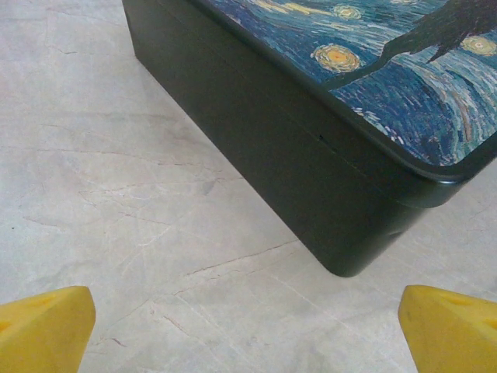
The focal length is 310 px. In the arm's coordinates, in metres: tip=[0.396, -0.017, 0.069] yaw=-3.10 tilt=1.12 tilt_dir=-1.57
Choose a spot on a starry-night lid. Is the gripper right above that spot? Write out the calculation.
Starry-night lid: at (373, 93)
Spot straight below the gripper: (237, 339)
Error right in the picture ≈ 0.040 m
Error up in the picture ≈ 0.057 m
Picture right, in the arm's axes = (cos(yaw), sin(yaw)) = (cos(-3.10), sin(-3.10)) = (-0.999, -0.042)
Picture up, in the arm's axes = (-sin(yaw), cos(yaw)) = (0.042, -0.999)
Move = error right · picture right + error up · picture up = 0.040 · (-0.999, -0.042) + 0.057 · (0.042, -0.999) = (-0.038, -0.059) m
New position = tip + move = (0.396, -0.017) + (-0.038, -0.059) = (0.358, -0.076) m
Distance to move = √((-0.038)² + (-0.059)²) = 0.070 m
Lined up (within 0.02 m)? 0.070 ≥ 0.02, so no
